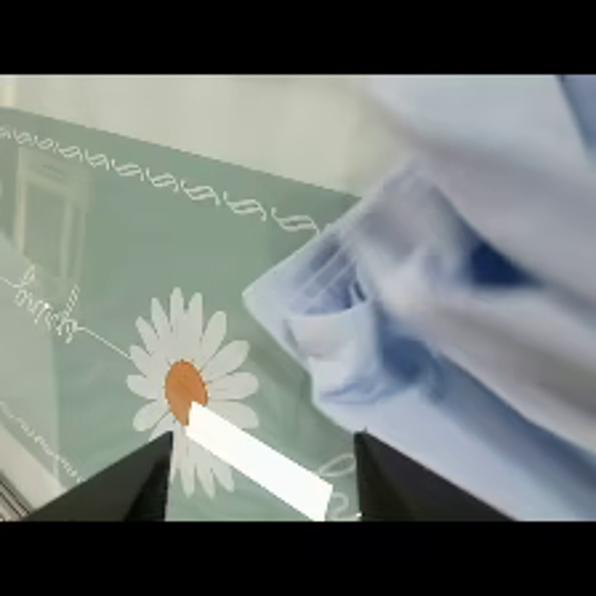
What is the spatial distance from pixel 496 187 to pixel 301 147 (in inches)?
3.65

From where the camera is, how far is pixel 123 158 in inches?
15.03

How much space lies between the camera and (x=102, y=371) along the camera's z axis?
16.92 inches

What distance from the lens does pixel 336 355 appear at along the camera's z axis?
27.5cm

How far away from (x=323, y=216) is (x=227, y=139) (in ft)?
0.24

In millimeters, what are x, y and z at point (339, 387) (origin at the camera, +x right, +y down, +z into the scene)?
(36, 25, 275)

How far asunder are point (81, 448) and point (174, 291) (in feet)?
0.58

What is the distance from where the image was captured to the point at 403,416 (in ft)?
0.84

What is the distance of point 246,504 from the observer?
1.110ft

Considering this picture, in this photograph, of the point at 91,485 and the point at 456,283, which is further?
the point at 456,283

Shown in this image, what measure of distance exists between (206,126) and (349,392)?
6.24 inches

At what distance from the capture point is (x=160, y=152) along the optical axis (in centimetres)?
35.3

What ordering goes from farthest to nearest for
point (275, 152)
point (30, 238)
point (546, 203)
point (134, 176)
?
point (30, 238) > point (134, 176) > point (275, 152) > point (546, 203)

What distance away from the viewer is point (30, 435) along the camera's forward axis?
52.8cm

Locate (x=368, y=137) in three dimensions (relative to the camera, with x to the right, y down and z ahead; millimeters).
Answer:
(45, -81, 252)

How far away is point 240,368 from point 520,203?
16.4cm

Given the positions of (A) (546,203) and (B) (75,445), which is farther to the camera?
(B) (75,445)

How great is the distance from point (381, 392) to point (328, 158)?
10.5 centimetres

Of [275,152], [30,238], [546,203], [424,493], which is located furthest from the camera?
[30,238]

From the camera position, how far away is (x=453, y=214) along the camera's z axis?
0.23 m

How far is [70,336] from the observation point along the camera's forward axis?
1.499 feet

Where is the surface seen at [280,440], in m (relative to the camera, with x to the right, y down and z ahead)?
(0.011, 0.055, 0.312)

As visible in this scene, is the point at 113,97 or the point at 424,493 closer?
the point at 424,493
